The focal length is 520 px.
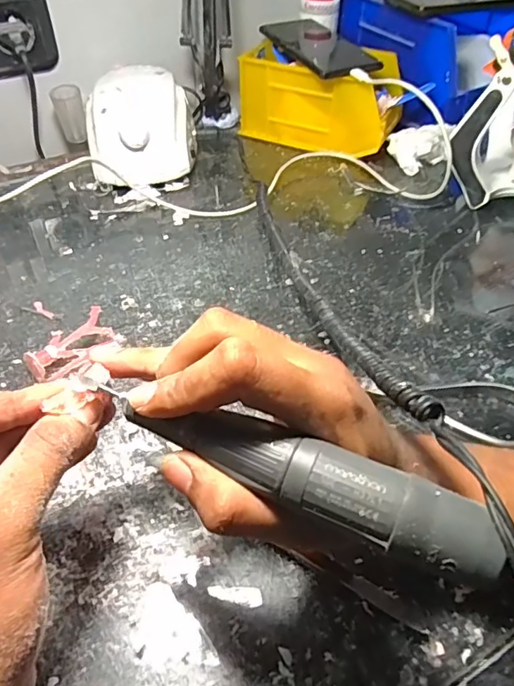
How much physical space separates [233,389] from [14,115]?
0.530 m

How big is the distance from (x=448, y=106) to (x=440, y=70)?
3.9 centimetres

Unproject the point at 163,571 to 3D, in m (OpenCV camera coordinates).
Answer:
(-0.048, 0.118, 0.272)

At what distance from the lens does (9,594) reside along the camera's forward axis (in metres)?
0.175

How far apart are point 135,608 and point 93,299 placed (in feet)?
0.793

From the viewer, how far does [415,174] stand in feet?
1.877

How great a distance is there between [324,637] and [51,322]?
28.6 cm

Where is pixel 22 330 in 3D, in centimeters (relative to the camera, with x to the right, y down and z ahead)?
(-17.5, -0.9, 39.3)

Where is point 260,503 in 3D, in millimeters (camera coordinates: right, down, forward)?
(1, 58, 190)

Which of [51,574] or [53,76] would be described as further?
[53,76]

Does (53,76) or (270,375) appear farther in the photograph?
(53,76)

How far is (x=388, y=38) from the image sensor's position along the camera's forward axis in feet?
2.087

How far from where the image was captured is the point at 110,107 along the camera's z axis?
0.515m

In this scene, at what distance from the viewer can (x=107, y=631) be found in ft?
0.826

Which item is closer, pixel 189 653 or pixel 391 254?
pixel 189 653

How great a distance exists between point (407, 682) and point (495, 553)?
0.120 m

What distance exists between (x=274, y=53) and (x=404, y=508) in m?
0.598

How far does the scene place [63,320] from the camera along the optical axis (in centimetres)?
40.0

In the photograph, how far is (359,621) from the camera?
0.841 feet

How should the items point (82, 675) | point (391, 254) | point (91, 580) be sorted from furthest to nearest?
point (391, 254) → point (91, 580) → point (82, 675)

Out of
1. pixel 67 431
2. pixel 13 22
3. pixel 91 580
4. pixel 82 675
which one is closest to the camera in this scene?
pixel 67 431

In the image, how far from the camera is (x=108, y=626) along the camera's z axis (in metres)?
0.253

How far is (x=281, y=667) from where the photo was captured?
24.2 cm
